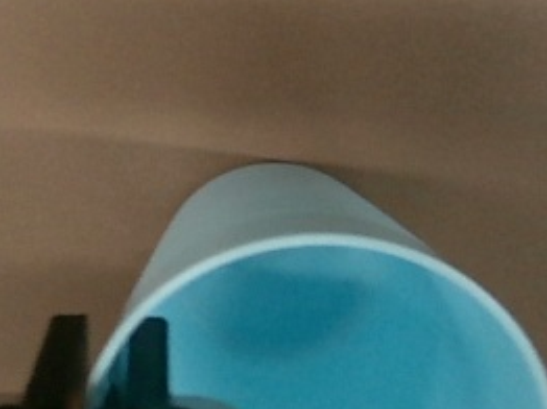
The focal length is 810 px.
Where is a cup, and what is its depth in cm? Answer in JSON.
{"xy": [312, 316], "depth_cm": 21.4}
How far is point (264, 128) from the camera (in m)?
0.203
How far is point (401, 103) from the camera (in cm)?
20.1
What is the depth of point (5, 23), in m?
0.201
